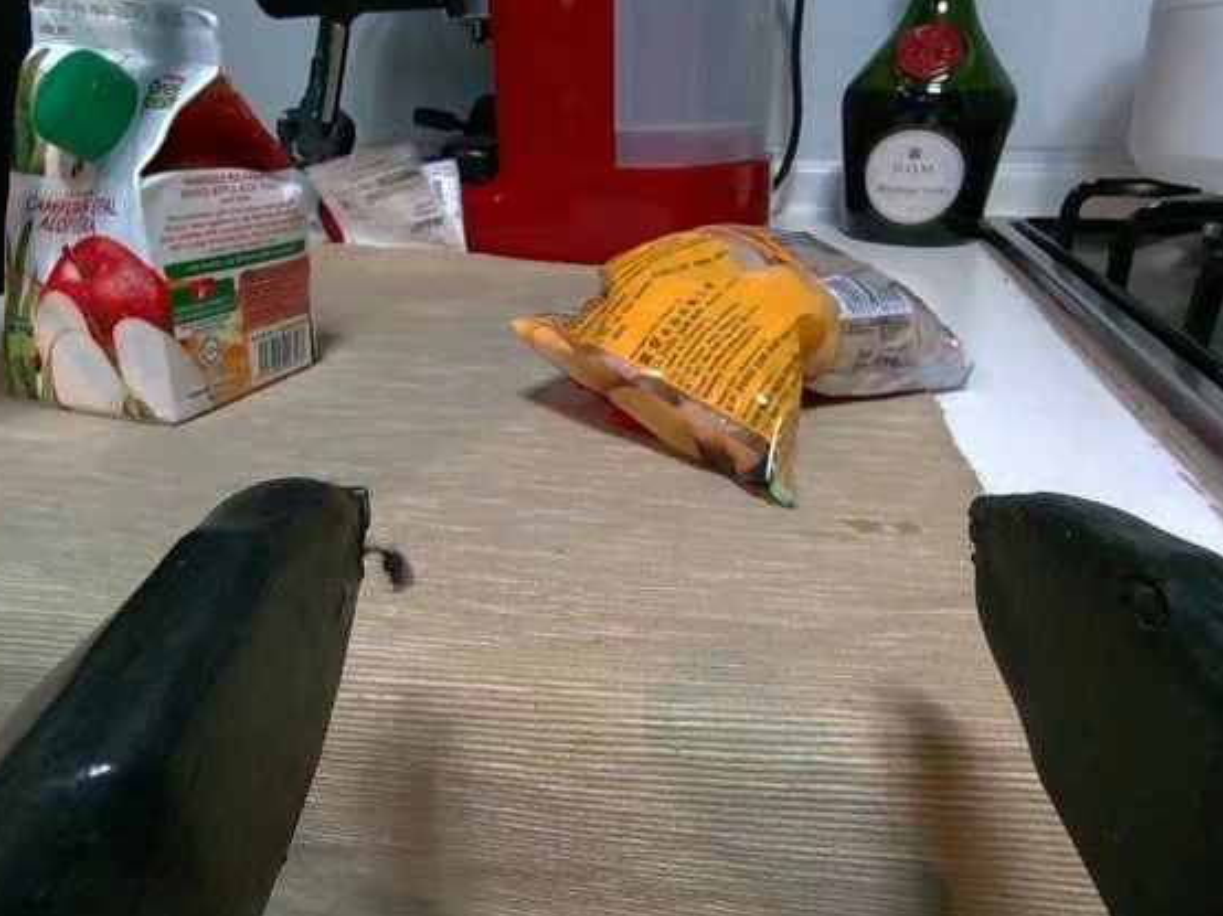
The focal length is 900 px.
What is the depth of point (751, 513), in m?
0.202
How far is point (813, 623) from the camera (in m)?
0.159
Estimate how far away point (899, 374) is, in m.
0.276
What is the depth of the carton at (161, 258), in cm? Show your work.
Physical size ≈ 11.4 cm
Edges: (158, 422), (166, 5)
Apparent size = √((166 − 158)² + (422 − 5)²) = 417 px
Distance = focal length × physical size / apparent size = 900 × 11.4 / 417 = 24.6 cm
